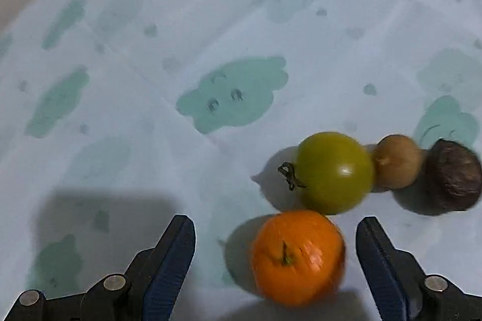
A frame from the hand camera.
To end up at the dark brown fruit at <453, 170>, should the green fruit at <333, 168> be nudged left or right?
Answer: right
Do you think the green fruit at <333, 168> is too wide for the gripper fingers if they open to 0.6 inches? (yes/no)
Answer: Yes
